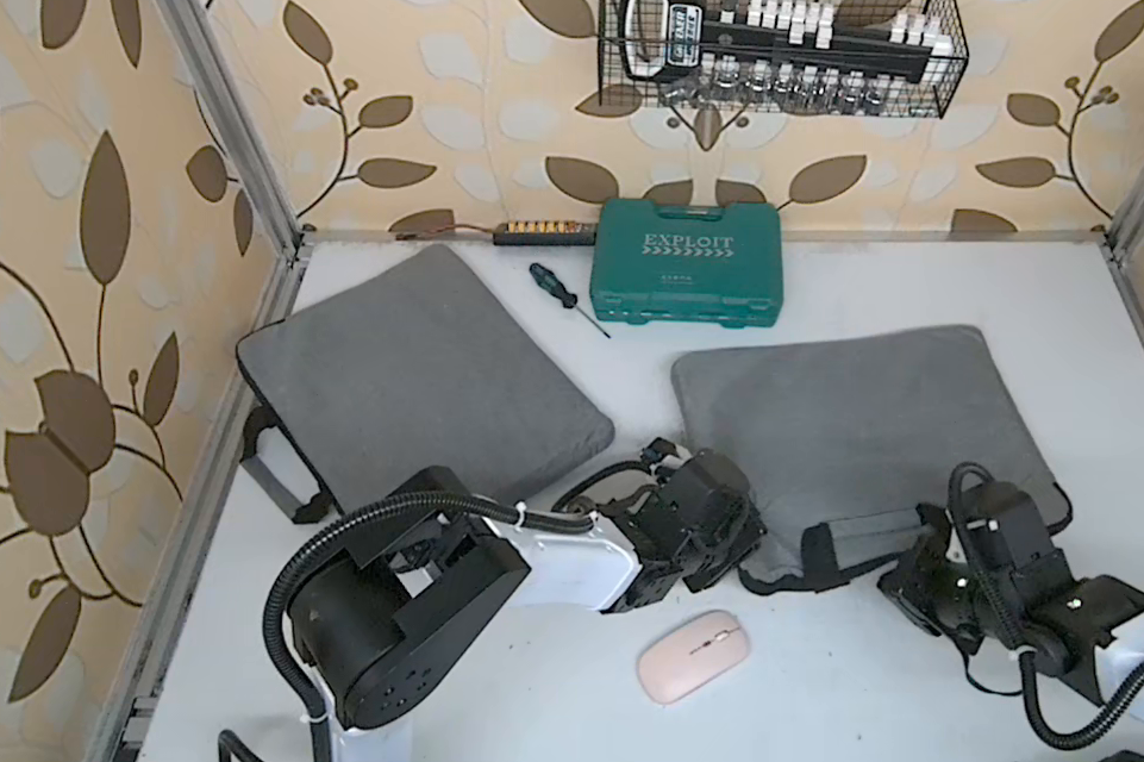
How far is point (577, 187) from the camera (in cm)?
120.9
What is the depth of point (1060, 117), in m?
1.12
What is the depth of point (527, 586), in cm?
51.1
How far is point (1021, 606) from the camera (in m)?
0.66
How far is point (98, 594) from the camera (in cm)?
87.1
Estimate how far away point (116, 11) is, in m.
0.90
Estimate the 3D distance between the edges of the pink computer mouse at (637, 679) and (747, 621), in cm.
12.2
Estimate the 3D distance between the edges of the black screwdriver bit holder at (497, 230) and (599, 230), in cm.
14.2
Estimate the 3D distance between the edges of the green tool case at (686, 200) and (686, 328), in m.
0.21
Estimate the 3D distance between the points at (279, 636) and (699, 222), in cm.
82.0
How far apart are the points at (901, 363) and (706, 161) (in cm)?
36.8
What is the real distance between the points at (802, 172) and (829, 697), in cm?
66.0
